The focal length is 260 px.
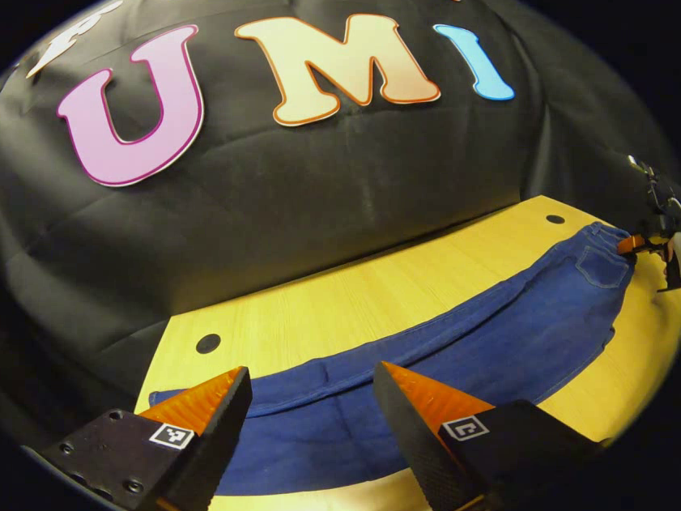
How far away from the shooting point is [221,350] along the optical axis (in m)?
0.401

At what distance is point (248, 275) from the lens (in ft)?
1.694

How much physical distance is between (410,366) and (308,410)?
14.0 centimetres

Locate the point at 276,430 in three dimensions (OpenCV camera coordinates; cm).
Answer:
(-6.8, 23.2, 23.1)

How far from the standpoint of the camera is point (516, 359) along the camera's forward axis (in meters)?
0.245

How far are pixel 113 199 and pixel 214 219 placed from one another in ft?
0.692

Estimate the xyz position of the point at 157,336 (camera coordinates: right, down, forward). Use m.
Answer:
(-0.469, 0.240, 0.519)

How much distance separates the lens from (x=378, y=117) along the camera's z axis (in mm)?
418

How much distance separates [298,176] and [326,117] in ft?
0.431

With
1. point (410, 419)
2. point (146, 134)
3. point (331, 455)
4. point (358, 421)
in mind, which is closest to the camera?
point (410, 419)

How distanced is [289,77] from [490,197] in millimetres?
596

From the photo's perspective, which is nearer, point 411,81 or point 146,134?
point 146,134

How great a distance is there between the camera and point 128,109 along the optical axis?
0.250m

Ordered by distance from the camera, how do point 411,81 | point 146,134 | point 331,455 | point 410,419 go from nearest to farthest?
point 410,419 < point 331,455 < point 146,134 < point 411,81

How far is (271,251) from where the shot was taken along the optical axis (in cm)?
49.8

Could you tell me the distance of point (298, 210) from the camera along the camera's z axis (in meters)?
0.468

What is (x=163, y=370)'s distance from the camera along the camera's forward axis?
0.362 metres

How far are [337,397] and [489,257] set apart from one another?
16.72 inches

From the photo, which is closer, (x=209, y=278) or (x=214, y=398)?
(x=214, y=398)

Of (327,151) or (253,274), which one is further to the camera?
(253,274)

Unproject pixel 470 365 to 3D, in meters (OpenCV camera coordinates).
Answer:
(0.164, 0.150, 0.264)

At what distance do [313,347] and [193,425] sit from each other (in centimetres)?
32.0

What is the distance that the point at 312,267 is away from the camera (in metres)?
0.559
